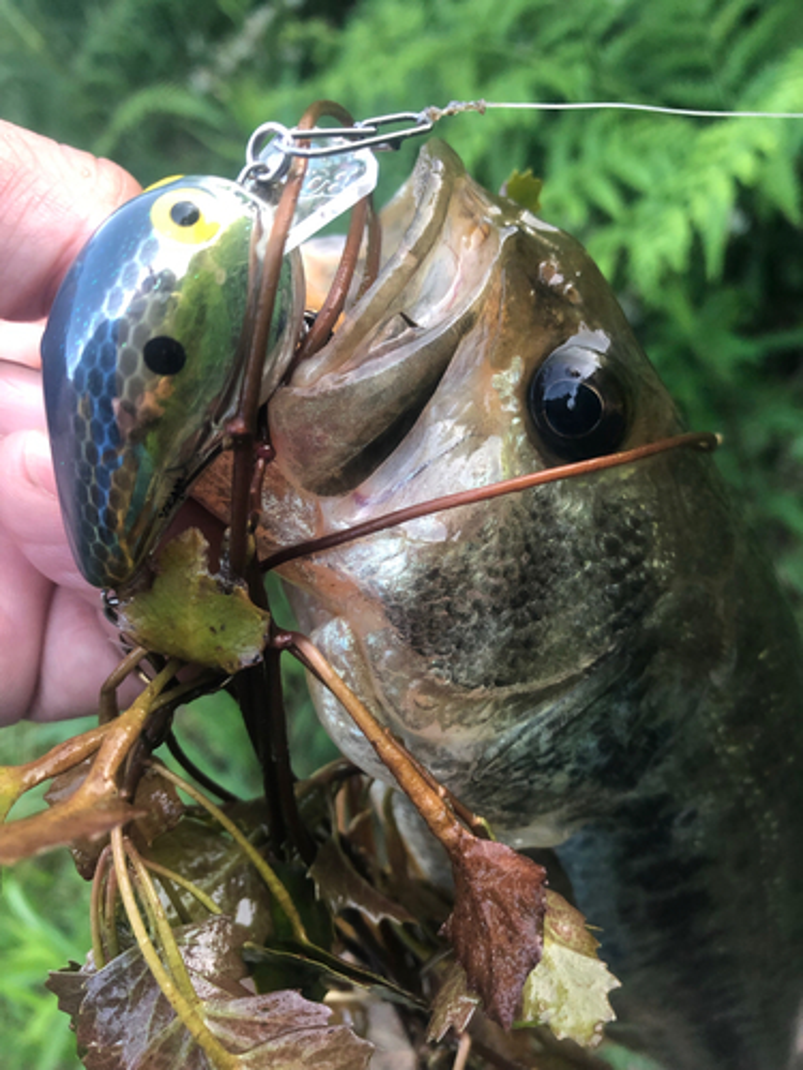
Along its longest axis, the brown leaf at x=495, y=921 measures 24 millimetres.
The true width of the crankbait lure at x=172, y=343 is 30 millimetres.
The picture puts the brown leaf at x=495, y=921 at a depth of 128 millimetres.
